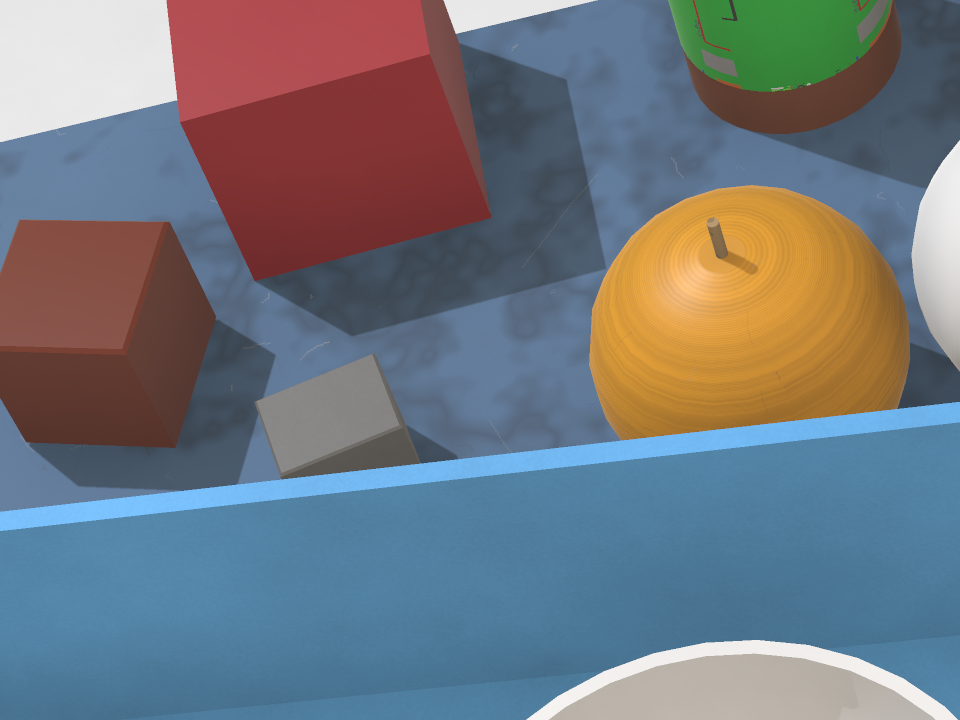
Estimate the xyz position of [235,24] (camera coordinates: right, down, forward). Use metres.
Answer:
(-0.055, -0.075, 0.771)

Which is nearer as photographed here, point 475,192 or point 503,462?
point 503,462

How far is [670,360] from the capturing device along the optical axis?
0.69m

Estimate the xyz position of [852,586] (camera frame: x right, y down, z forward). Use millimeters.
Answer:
(73, 45, 682)

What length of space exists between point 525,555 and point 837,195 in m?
0.14

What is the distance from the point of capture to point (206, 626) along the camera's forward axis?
0.70 m

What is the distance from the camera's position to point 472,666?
2.329 ft

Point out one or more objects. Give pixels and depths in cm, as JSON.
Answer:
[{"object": "block", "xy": [327, 123], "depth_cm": 76.3}]

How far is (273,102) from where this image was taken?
75.6cm

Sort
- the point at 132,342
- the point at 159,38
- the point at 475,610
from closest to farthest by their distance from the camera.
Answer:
the point at 475,610 → the point at 132,342 → the point at 159,38

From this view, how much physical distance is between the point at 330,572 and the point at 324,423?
5.9cm

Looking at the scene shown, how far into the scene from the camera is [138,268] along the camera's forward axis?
761mm

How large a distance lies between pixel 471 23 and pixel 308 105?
3.058ft

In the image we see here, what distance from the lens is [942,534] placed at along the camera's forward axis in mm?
666

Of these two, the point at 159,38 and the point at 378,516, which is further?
the point at 159,38

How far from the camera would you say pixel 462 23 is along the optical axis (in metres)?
1.69

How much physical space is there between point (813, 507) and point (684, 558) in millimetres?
30

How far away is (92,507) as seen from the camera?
0.67 metres
